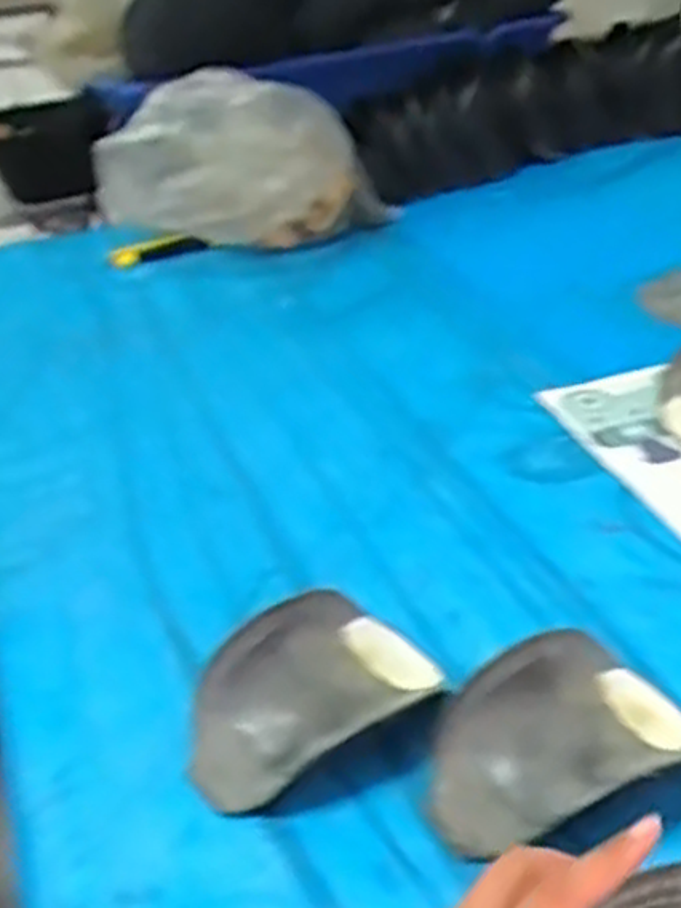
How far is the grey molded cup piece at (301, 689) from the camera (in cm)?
58.0
